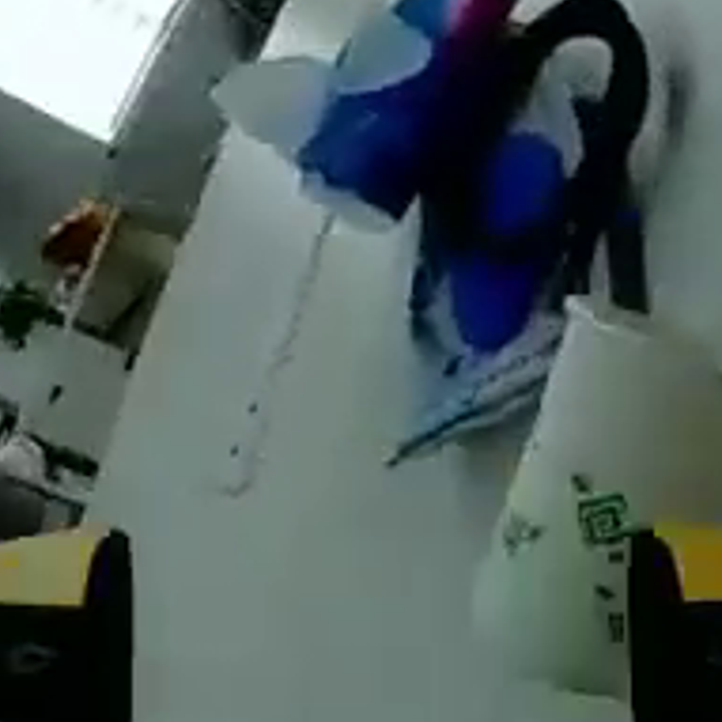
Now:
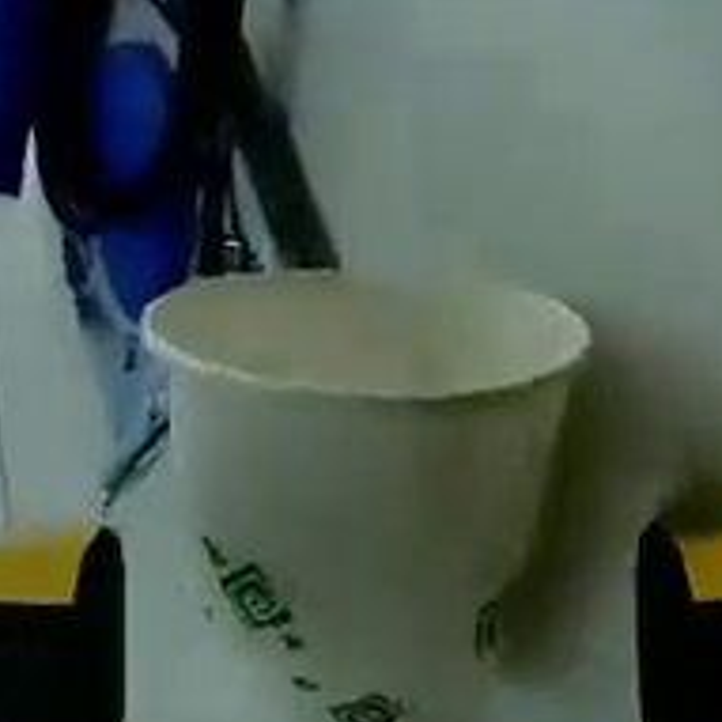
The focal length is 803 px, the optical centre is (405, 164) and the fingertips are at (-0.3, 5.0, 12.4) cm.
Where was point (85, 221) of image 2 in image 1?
[440, 263]
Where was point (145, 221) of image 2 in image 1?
[501, 274]
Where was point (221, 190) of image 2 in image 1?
[581, 260]
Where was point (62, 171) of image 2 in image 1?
[443, 215]
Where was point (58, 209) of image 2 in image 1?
[425, 245]
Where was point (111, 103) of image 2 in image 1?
[503, 177]
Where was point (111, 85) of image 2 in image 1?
[507, 163]
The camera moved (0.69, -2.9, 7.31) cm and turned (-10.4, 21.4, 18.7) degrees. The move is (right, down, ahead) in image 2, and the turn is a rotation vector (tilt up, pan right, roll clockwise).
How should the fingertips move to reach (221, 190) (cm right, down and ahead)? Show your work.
In image 1: (581, 260)
Lens distortion: small
With the camera's turn undone = (581, 260) rotated by (10.4, -21.4, -18.7) degrees = (279, 103)
Shift in y = 103 - 190 = -87 px
Pixels from centre = 103 - 164 = -61 px
Depth = (focal length × move down - pixels from centre × move ahead) / shift = (803 × (-2.9) - (-61) × 7.31) / (-87) = (-2328.7 - (-445.91)) / (-87) = -1882.79 / (-87) = 21.6 cm
Right of the camera = (x - centre x) × depth / focal length = (221 - 405) × 21.6 / 803 = -4.9 cm
Down from the camera = (y - centre y) × depth / focal length = (190 - 164) × 21.6 / 803 = 0.7 cm
Offset = (right, down, depth) - fingertips = (-4.9, 0.7, 21.6) - (-0.3, 5.0, 12.4) = (-4.6, -4.3, 9.2) cm
Between the fingers? no
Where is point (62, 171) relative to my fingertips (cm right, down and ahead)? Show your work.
In image 1: (443, 215)
Lens distortion: too large to triangulate
Depth ≈ 28.1 cm
Right of the camera ≈ -12.8 cm
Down from the camera ≈ 0.3 cm
Offset = (right, down, depth) - fingertips = (-12.8, 0.3, 28.1) - (-0.3, 5.0, 12.4) = (-12.5, -4.7, 15.7) cm
Between the fingers? no
